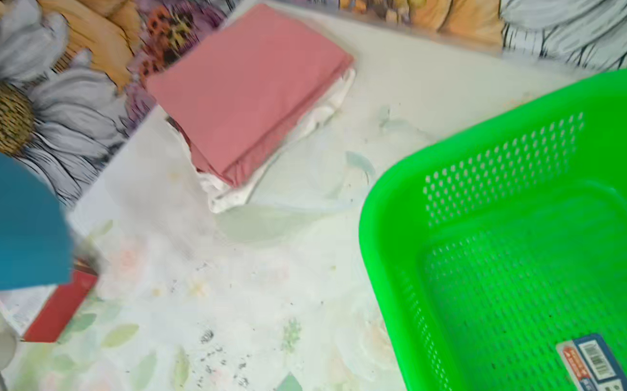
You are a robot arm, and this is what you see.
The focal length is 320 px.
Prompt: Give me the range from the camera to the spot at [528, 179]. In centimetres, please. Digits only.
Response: 30.8

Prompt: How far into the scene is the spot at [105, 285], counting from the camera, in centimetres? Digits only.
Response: 44.1

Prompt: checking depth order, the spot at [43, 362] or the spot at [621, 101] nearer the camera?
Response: spot at [621, 101]

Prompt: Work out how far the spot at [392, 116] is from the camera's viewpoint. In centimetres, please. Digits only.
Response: 41.4

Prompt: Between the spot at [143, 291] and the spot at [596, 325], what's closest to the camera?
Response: spot at [596, 325]

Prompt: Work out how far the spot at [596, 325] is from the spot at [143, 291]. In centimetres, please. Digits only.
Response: 48.5

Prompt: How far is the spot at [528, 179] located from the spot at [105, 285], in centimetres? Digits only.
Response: 52.7

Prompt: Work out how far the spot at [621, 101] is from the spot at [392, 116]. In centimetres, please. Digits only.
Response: 21.0

